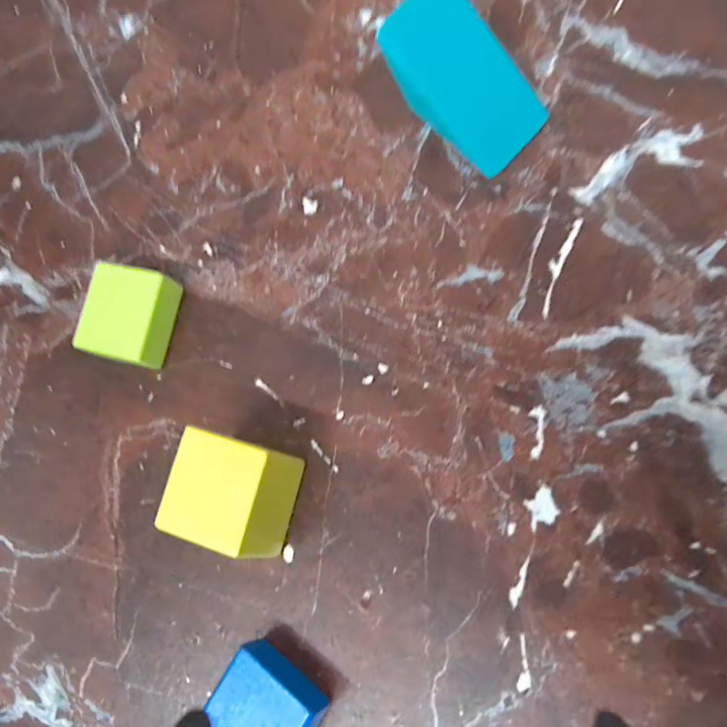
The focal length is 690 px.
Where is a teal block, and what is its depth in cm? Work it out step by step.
Position in the image: (460, 68)
Endpoints: (400, 1), (516, 157)
Size in the image = sqrt((516 - 400)**2 + (157 - 1)**2) = 194 px
Actual size ~ 5.9 cm
Depth = focal length * actual size / size in the image = 690 * 5.9 / 194 = 21.0 cm
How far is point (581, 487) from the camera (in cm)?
20.4
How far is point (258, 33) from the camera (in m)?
0.274
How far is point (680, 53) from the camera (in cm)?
22.3
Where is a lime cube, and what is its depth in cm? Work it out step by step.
Position in the image: (129, 315)
Endpoints: (116, 360), (142, 269)
Size in the image = sqrt((142 - 116)**2 + (360 - 269)**2) = 95 px
Actual size ~ 3.2 cm
Depth = focal length * actual size / size in the image = 690 * 3.2 / 95 = 23.2 cm
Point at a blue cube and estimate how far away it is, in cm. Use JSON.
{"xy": [266, 718], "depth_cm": 20.0}
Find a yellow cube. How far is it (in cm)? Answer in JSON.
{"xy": [228, 492], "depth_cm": 20.3}
